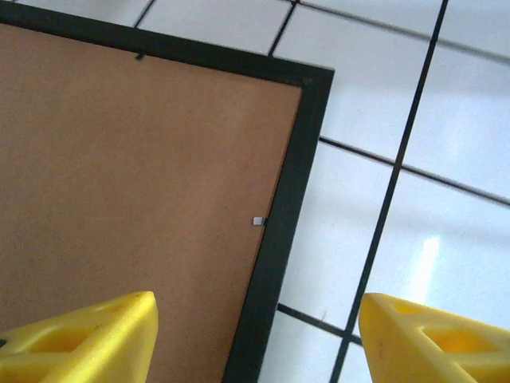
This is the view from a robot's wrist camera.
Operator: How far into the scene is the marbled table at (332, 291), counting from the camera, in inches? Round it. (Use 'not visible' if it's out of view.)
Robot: not visible
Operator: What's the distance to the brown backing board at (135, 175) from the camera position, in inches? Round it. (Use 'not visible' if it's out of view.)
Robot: 7 inches, roughly.
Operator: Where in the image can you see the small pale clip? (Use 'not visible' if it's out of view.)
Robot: (256, 221)
